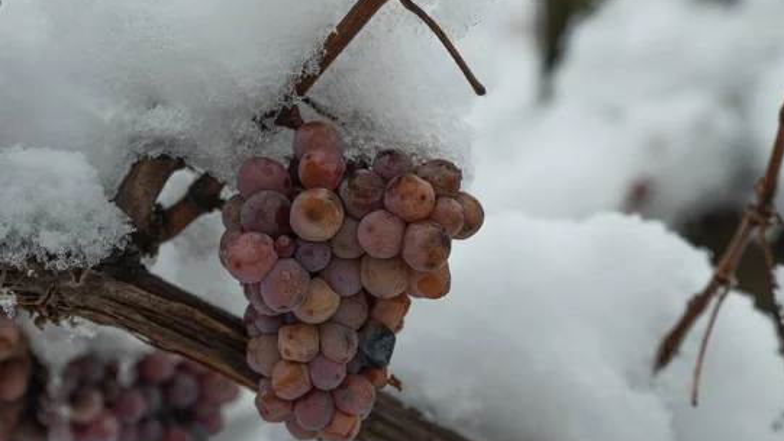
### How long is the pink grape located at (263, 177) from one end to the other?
About 0.5 inches.

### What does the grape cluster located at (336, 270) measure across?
About 2.8 inches.

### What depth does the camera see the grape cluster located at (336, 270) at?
About 11.9 inches.

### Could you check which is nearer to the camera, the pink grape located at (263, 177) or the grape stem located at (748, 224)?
The pink grape.

